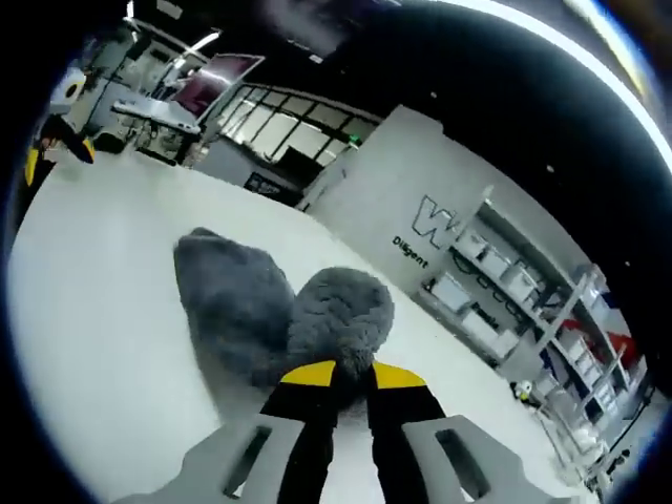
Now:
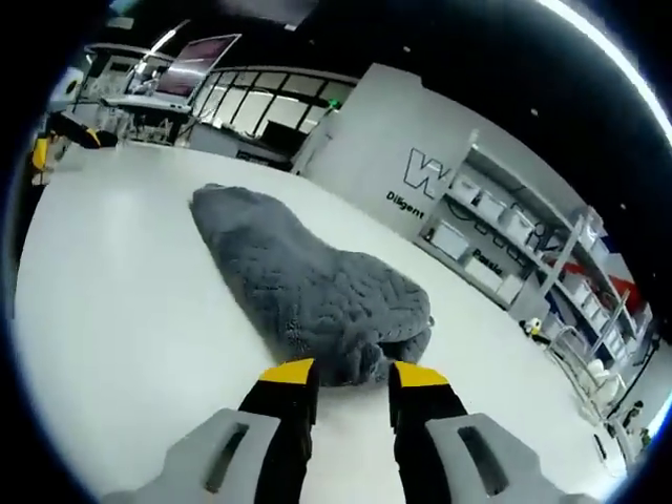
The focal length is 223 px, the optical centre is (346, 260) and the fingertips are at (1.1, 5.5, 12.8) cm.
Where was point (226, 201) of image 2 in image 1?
[211, 255]
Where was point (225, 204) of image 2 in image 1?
[209, 259]
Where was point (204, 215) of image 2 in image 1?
[185, 268]
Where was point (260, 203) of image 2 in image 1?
[249, 260]
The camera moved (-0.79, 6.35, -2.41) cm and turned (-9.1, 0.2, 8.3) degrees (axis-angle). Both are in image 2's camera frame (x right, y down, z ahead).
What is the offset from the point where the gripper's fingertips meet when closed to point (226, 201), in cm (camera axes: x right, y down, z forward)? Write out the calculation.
Match in image 1: (211, 255)
Lens distortion: too large to triangulate
Depth by eye ≈ 26.0 cm
Right of the camera ≈ -16.2 cm
Down from the camera ≈ -8.1 cm
From the fingertips = (right, down, depth) - fingertips = (-16.2, -8.1, 26.0) - (1.1, 5.5, 12.8) = (-17.3, -13.6, 13.2) cm
Between the fingers? no
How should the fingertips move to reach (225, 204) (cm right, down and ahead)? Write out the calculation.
Match in image 1: (209, 259)
Lens distortion: too large to triangulate
Depth by eye ≈ 25.4 cm
Right of the camera ≈ -16.0 cm
Down from the camera ≈ -7.4 cm
From the fingertips = (right, down, depth) - fingertips = (-16.0, -7.4, 25.4) - (1.1, 5.5, 12.8) = (-17.1, -12.9, 12.6) cm
Between the fingers? no
